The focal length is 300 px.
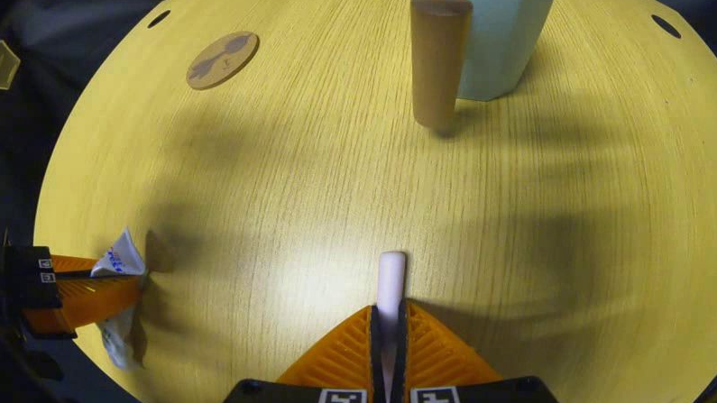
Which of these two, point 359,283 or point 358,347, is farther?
point 359,283

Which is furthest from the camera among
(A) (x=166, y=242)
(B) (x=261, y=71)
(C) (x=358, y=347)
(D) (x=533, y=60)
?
(B) (x=261, y=71)

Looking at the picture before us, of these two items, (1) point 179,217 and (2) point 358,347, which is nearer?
(2) point 358,347

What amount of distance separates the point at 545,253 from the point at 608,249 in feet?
0.15

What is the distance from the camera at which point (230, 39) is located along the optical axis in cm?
23.0

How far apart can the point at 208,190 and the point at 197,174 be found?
0.02 m

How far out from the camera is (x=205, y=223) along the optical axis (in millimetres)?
180

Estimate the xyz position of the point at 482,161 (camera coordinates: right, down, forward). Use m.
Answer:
(0.069, -0.025, 0.151)

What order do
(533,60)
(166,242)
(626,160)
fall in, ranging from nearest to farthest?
(626,160), (533,60), (166,242)

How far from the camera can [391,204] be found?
0.513 ft

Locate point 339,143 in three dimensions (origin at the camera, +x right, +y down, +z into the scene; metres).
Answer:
(-0.012, -0.040, 0.173)

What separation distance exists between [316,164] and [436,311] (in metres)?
0.12

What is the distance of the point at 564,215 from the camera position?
0.433ft

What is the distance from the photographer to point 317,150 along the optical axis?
6.90 inches

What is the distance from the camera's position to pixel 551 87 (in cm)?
15.2

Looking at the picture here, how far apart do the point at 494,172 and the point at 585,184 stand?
6.0cm

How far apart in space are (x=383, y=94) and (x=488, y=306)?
0.520ft

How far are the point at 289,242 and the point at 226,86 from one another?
0.16 metres

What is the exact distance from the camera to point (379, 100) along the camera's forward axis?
17.6 centimetres

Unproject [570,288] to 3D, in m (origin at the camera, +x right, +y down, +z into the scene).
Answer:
(0.114, 0.056, 0.121)

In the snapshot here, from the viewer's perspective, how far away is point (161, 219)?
190 millimetres

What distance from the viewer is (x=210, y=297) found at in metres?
0.17

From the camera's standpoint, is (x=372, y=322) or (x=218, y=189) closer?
(x=372, y=322)
